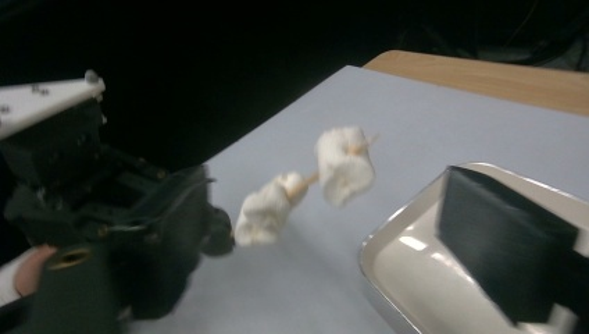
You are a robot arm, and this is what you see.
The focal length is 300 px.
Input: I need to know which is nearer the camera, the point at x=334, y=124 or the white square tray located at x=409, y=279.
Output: the white square tray located at x=409, y=279
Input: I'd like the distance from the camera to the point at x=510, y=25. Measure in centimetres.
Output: 128.1 centimetres
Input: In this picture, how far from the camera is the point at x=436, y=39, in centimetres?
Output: 138.2 centimetres
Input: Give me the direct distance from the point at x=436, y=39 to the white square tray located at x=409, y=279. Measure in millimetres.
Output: 1445 millimetres
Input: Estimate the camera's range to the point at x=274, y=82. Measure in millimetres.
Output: 1078 millimetres
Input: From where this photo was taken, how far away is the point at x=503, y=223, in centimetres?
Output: 7.0 centimetres
